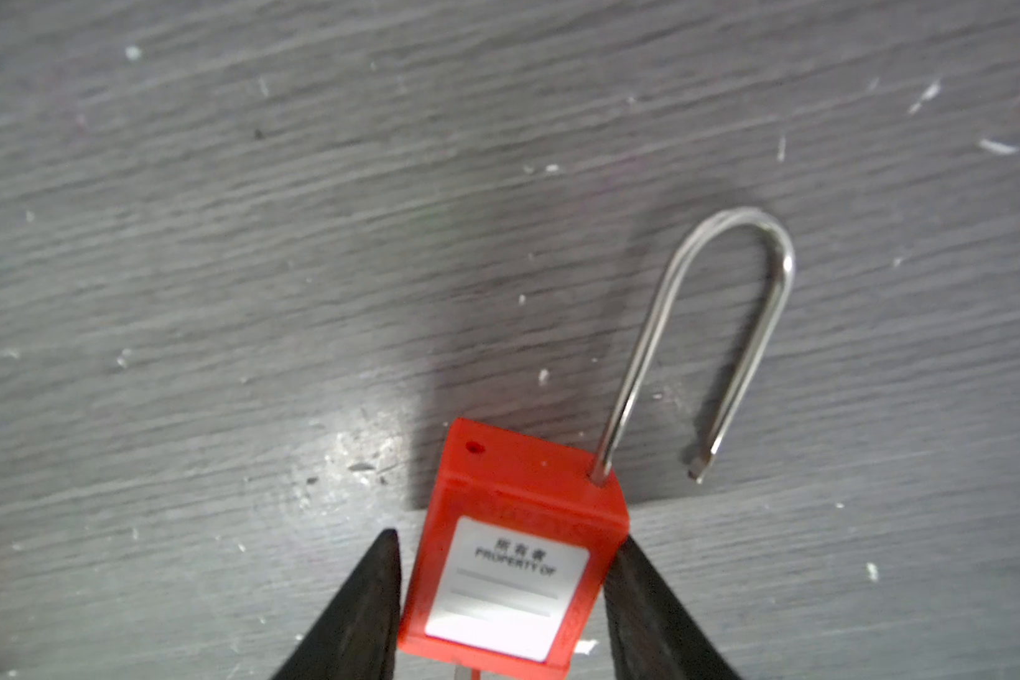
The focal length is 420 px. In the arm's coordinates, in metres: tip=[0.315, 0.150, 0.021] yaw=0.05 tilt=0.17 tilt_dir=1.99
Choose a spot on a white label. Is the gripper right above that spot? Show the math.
White label: at (510, 577)
Where the gripper would land: (504, 548)
Error right in the picture ≈ 0.002 m
Error up in the picture ≈ 0.003 m
Picture right, in the arm's axes = (cos(yaw), sin(yaw)) = (cos(0.05), sin(0.05)) = (0.999, 0.050)
Picture up, in the arm's axes = (-sin(yaw), cos(yaw)) = (-0.050, 0.999)
Move = error right × picture right + error up × picture up = 0.002 × (0.999, 0.050) + 0.003 × (-0.050, 0.999) = (0.002, 0.003) m
Target = tip + move = (0.315, 0.150) + (0.002, 0.003) = (0.317, 0.153) m
Length of the move = √(0.002² + 0.003²) = 0.004 m
Lined up (within 0.02 m)? 0.004 < 0.02, so yes
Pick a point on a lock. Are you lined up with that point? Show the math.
Lock: at (527, 520)
Where the gripper would land: (504, 548)
Error right in the picture ≈ 0.005 m
Error up in the picture ≈ 0.017 m
Picture right, in the arm's axes = (cos(yaw), sin(yaw)) = (cos(0.05), sin(0.05)) = (0.999, 0.050)
Picture up, in the arm's axes = (-sin(yaw), cos(yaw)) = (-0.050, 0.999)
Move = error right × picture right + error up × picture up = 0.005 × (0.999, 0.050) + 0.017 × (-0.050, 0.999) = (0.004, 0.017) m
Target = tip + move = (0.315, 0.150) + (0.004, 0.017) = (0.319, 0.167) m
Length of the move = √(0.004² + 0.017²) = 0.017 m
Lined up (within 0.02 m)? 0.017 < 0.02, so yes
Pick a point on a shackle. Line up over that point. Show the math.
Shackle: at (738, 217)
Where the gripper would land: (504, 548)
Error right in the picture ≈ 0.046 m
Error up in the picture ≈ 0.068 m
Picture right, in the arm's axes = (cos(yaw), sin(yaw)) = (cos(0.05), sin(0.05)) = (0.999, 0.050)
Picture up, in the arm's axes = (-sin(yaw), cos(yaw)) = (-0.050, 0.999)
Move = error right × picture right + error up × picture up = 0.046 × (0.999, 0.050) + 0.068 × (-0.050, 0.999) = (0.043, 0.070) m
Target = tip + move = (0.315, 0.150) + (0.043, 0.070) = (0.358, 0.220) m
Length of the move = √(0.043² + 0.070²) = 0.082 m
Already lined up (within 0.02 m)? 0.082 ≥ 0.02, so no
